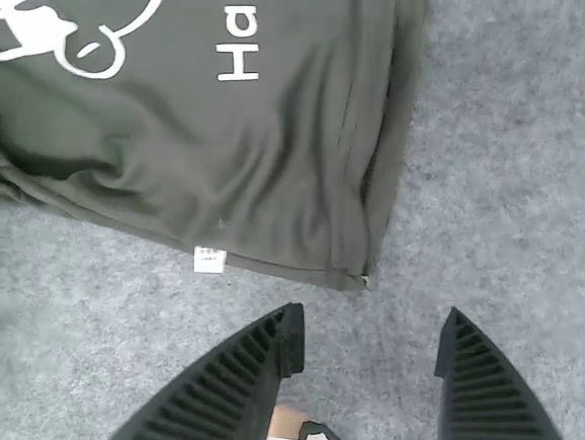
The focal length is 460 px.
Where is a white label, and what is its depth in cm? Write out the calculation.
Location: (207, 260)
Edge pixels: (195, 259), (226, 261)
Apparent size = sqrt((226 - 195)^2 + (261 - 259)^2) = 31 px
Real size ≈ 1.7 cm
Distance from the camera = focal length * real size / apparent size = 460 * 1.7 / 31 = 25.2 cm
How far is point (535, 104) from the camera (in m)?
0.229
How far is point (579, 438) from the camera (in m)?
0.266
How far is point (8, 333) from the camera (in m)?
0.251
